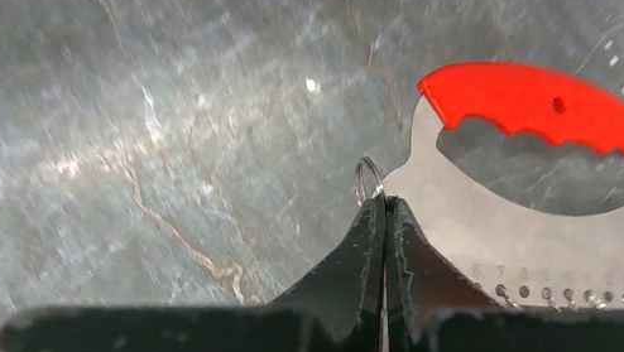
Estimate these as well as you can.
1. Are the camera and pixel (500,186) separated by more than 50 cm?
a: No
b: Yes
a
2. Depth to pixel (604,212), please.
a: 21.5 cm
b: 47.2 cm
a
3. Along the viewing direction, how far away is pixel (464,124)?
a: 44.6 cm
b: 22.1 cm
b
